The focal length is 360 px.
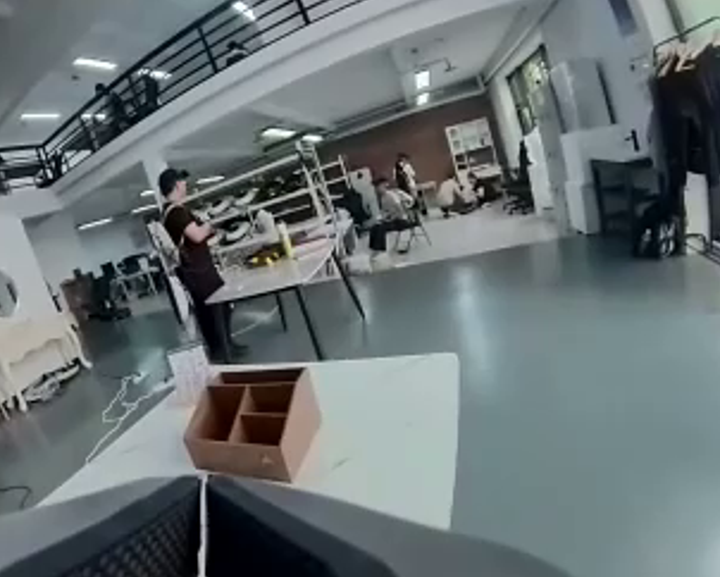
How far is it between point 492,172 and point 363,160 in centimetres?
207.5

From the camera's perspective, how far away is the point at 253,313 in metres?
3.875

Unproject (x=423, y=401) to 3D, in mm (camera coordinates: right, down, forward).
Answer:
(119, 198, 662)

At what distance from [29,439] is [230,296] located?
7.164 feet

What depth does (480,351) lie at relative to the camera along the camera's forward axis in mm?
2375

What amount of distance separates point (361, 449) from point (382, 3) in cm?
402.0

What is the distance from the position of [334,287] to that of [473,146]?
11.335 ft

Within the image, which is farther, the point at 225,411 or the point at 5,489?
the point at 5,489

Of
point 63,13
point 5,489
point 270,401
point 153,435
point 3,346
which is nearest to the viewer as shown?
point 270,401

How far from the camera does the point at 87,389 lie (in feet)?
8.846

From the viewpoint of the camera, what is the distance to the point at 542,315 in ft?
8.505

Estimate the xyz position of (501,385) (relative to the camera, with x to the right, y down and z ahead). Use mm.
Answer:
(777, 498, 2005)

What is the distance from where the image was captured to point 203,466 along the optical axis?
0.541 m

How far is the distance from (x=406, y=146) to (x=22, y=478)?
21.022 ft

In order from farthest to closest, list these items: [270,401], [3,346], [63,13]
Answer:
[63,13] → [3,346] → [270,401]

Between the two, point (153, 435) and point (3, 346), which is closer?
point (153, 435)

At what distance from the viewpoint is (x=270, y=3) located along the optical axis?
12.007 feet

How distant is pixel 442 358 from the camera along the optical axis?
2.594ft

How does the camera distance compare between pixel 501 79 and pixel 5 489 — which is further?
pixel 501 79

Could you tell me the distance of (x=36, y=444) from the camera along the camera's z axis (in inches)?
72.40

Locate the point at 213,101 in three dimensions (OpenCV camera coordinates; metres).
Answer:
(-1.597, -2.300, 3.842)

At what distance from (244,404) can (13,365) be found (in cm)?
392.1

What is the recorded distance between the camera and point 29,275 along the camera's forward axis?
3.016 meters
